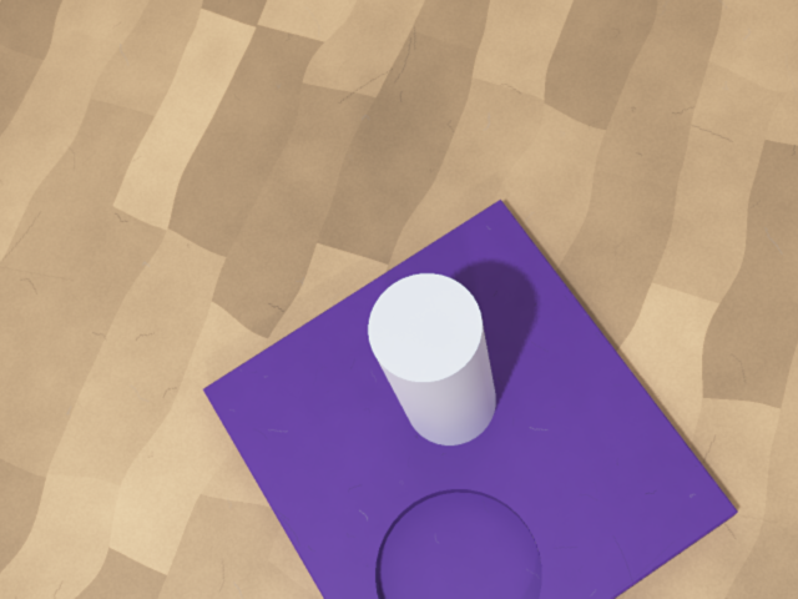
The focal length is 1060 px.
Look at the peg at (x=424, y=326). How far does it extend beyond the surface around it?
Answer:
approximately 6.5 cm
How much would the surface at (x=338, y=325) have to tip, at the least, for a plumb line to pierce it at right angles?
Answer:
approximately 0 degrees
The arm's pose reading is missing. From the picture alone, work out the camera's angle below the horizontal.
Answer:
approximately 68 degrees
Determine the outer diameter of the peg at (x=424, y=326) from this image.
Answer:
approximately 2.6 cm
